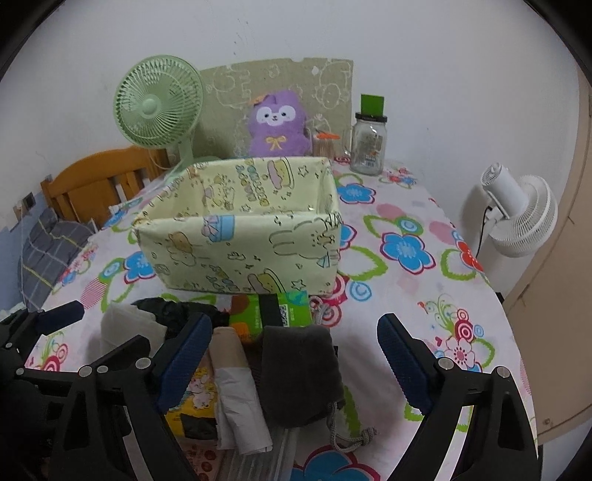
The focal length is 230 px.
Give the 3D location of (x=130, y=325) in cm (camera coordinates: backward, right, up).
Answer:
(-15.0, -14.0, -6.1)

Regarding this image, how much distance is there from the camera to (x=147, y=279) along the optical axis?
256 mm

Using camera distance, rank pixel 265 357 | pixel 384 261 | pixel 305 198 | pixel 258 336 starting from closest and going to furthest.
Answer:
pixel 265 357 < pixel 258 336 < pixel 384 261 < pixel 305 198

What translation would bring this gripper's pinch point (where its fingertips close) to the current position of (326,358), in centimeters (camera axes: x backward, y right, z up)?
(-0.5, 1.9, -3.1)

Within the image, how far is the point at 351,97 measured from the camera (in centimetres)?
47.5

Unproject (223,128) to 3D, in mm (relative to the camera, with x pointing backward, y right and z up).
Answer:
(-554, -201, 355)

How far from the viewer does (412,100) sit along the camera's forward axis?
450 millimetres

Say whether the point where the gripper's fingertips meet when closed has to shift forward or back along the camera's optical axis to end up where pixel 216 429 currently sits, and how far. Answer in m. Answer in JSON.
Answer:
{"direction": "back", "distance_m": 0.023}

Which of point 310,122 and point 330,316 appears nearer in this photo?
point 330,316

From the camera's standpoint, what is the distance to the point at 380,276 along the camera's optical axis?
0.818 feet

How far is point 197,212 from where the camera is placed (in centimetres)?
30.2

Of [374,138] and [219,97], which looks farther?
[219,97]

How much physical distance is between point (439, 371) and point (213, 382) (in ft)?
0.46

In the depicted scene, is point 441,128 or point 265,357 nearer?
point 265,357

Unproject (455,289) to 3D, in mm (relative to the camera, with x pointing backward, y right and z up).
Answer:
(-226, 198, -44)

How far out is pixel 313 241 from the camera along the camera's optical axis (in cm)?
17.9

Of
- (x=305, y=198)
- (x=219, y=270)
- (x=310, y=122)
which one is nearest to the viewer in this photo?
(x=219, y=270)

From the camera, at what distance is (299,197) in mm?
308

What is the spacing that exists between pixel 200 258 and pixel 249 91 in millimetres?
521

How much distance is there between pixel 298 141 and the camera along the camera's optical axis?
1.528ft

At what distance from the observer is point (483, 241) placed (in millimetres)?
524

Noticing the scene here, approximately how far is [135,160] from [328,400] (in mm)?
813

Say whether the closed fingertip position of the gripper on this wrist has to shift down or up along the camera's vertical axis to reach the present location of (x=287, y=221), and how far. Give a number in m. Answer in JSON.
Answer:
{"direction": "up", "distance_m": 0.060}

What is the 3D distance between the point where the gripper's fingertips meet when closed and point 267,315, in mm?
67

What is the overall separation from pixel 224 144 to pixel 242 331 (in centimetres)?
58.1

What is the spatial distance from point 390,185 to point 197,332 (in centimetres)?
46.4

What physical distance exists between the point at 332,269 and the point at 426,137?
58.1 centimetres
